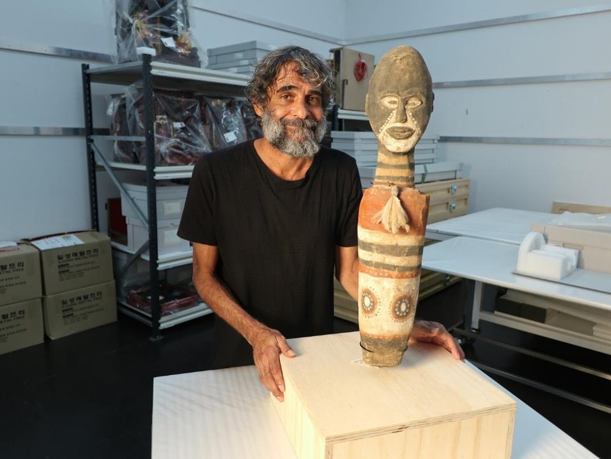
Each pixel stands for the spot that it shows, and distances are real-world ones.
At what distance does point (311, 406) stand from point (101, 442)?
142 cm

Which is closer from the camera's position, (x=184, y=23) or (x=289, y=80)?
(x=289, y=80)

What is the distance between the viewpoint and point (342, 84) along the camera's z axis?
130 inches

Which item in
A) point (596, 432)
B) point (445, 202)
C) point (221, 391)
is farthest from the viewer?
point (445, 202)

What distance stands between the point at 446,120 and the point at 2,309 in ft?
11.3

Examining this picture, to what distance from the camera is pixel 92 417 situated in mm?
2056

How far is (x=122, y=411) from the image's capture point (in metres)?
2.10

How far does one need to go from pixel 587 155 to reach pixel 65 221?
3504 mm

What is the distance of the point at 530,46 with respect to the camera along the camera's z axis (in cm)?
358

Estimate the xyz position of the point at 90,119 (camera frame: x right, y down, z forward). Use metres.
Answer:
(-1.29, -0.66, 2.92)

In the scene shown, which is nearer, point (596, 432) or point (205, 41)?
point (596, 432)

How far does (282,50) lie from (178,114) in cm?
161

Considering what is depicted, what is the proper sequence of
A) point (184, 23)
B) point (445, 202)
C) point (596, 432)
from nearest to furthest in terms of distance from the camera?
point (596, 432) → point (184, 23) → point (445, 202)

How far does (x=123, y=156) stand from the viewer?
288 cm

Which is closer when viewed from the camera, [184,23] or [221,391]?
[221,391]

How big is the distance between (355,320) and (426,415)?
222 centimetres

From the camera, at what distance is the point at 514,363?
8.70ft

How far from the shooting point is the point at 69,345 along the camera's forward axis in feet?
8.72

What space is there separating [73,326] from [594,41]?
3791 mm

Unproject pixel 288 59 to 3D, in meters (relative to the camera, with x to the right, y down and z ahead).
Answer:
(-0.04, -0.44, 1.26)

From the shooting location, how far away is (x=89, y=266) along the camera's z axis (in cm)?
281

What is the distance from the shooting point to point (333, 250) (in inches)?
55.4

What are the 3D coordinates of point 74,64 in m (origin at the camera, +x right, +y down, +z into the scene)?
(-1.36, -0.97, 2.87)
